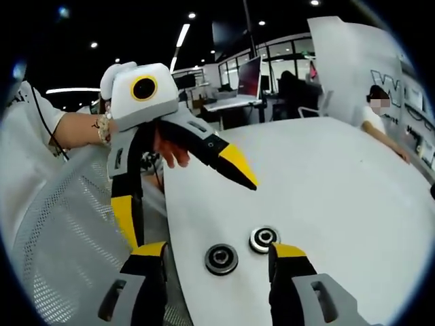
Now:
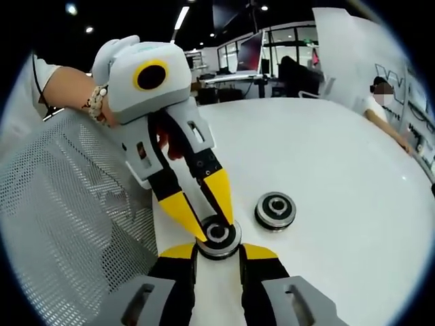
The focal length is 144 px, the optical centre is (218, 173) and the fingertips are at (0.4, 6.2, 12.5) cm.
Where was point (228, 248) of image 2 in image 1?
[228, 267]
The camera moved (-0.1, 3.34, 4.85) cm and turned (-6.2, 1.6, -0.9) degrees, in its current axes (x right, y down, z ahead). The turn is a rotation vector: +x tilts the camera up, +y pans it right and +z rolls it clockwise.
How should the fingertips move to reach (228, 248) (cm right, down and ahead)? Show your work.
In image 1: (228, 267)
Lens distortion: too large to triangulate
Depth ≈ 10.9 cm
Right of the camera ≈ 0.8 cm
Down from the camera ≈ 6.3 cm
From the fingertips = (right, down, depth) - fingertips = (0.8, 6.3, 10.9) - (0.4, 6.2, 12.5) = (0.4, 0.1, -1.6) cm
Would the fingertips close on that exact spot? yes
